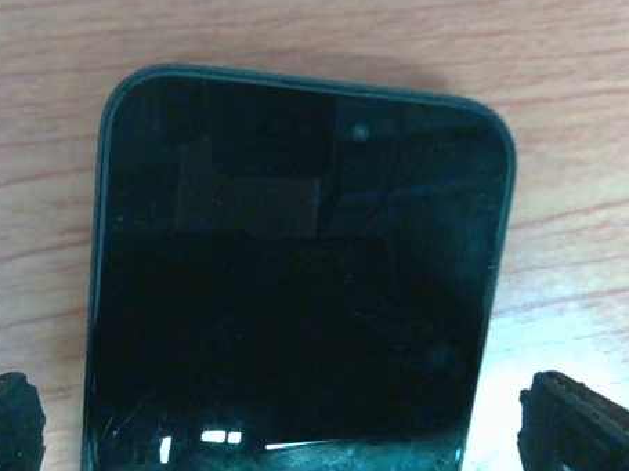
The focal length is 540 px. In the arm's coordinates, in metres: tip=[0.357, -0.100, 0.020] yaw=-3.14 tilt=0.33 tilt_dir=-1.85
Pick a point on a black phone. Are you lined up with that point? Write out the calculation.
Black phone: at (292, 263)
Spot straight below the gripper: (280, 404)
Offset right in the picture ≈ 0.002 m
Offset up in the picture ≈ 0.026 m
Picture right, in the arm's axes = (cos(yaw), sin(yaw)) = (cos(-3.14), sin(-3.14)) = (-1.000, -0.002)
Picture up, in the arm's axes = (-sin(yaw), cos(yaw)) = (0.002, -1.000)
Move = offset right × picture right + offset up × picture up = 0.002 × (-1.000, -0.002) + 0.026 × (0.002, -1.000) = (-0.002, -0.026) m
Target = tip + move = (0.357, -0.100) + (-0.002, -0.026) = (0.355, -0.126) m
Distance to move = √((-0.002)² + (-0.026)²) = 0.026 m
Lined up (within 0.02 m)? 0.026 ≥ 0.02, so no
